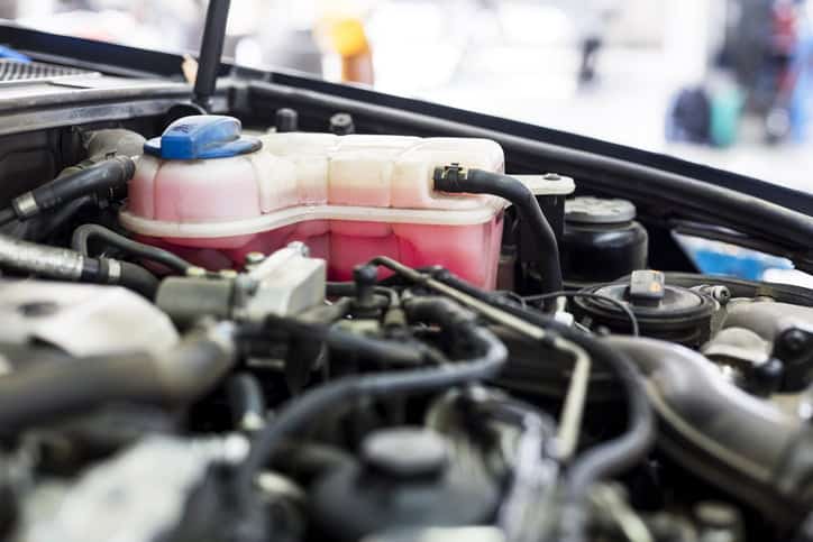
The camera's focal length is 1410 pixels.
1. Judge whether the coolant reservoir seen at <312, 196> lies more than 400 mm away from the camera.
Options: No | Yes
Yes
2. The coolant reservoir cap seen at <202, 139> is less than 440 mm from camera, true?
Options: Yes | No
No
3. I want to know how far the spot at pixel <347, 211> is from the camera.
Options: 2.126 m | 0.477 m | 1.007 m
1.007 m
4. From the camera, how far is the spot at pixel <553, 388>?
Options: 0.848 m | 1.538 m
0.848 m
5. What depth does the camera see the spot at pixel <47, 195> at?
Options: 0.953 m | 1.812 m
0.953 m
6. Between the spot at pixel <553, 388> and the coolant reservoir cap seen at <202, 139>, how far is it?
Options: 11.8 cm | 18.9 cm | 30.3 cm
30.3 cm
